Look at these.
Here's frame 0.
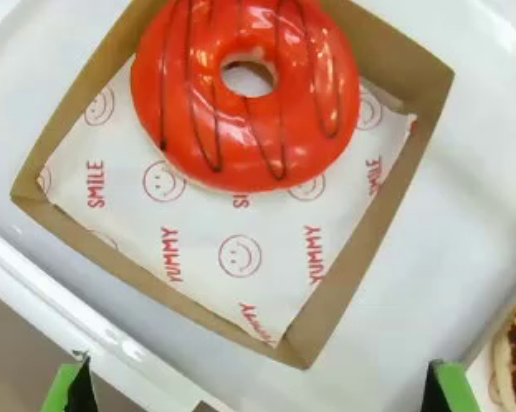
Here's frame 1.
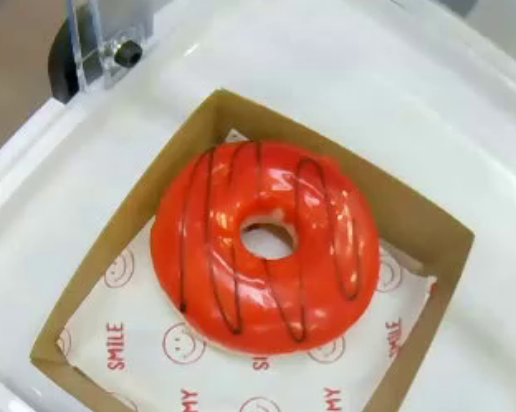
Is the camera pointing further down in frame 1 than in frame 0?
no
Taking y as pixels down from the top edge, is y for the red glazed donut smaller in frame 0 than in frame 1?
yes
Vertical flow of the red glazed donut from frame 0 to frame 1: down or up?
down
